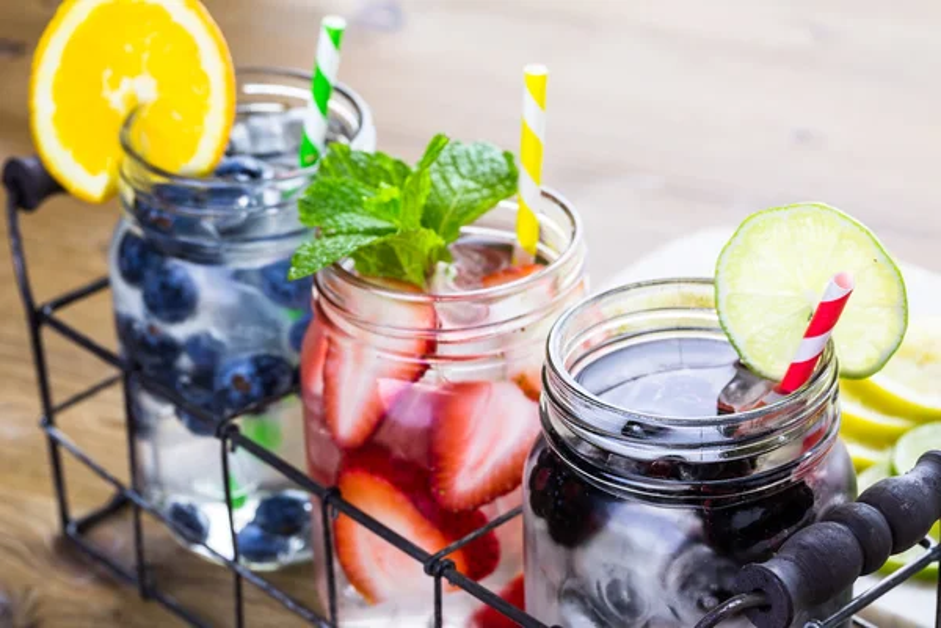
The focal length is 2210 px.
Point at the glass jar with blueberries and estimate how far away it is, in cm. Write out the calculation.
Pixel: (223, 314)
Edge pixels: (209, 545), (242, 74)
Apparent span = √((242 - 209)² + (545 - 74)²) = 472 px
Physical span ≈ 13.7 cm
Distance = focal length × physical span / apparent span = 2210 × 13.7 / 472 = 64.1 cm
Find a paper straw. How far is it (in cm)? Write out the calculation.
Pixel: (530, 156)
Edge pixels: (526, 251), (535, 65)
Apparent span = √((535 - 526)² + (251 - 65)²) = 186 px
Physical span ≈ 4.7 cm
Distance = focal length × physical span / apparent span = 2210 × 4.7 / 186 = 55.8 cm
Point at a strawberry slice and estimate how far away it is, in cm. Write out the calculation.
Pixel: (372, 366)
Edge pixels: (333, 435), (414, 289)
Apparent span = √((414 - 333)² + (435 - 289)²) = 167 px
Physical span ≈ 4.3 cm
Distance = focal length × physical span / apparent span = 2210 × 4.3 / 167 = 56.9 cm
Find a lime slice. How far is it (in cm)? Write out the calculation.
Pixel: (797, 284)
Edge pixels: (717, 266), (907, 314)
Apparent span = √((907 - 717)² + (314 - 266)²) = 196 px
Physical span ≈ 4.6 cm
Distance = focal length × physical span / apparent span = 2210 × 4.6 / 196 = 51.9 cm
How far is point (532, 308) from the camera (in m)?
0.56
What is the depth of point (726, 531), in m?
0.50
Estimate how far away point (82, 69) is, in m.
0.62
